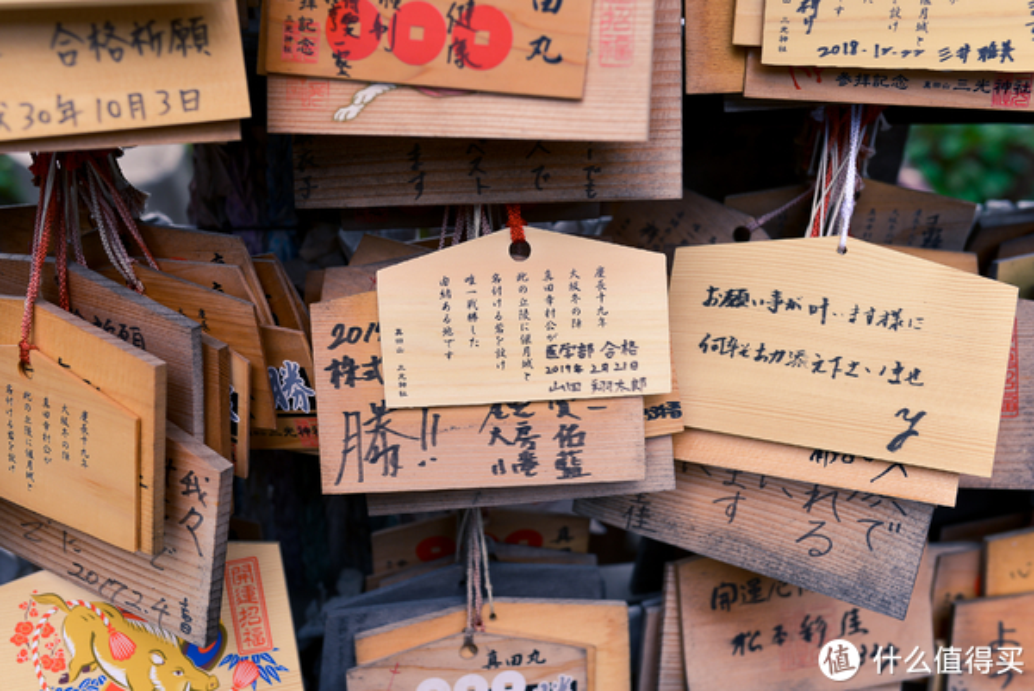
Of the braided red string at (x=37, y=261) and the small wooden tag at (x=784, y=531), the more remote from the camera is the small wooden tag.
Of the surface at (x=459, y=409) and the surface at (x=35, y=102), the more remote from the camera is the surface at (x=459, y=409).
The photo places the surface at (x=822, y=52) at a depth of 31.0 centimetres.
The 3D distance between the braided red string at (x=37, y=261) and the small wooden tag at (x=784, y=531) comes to 31.3 centimetres.
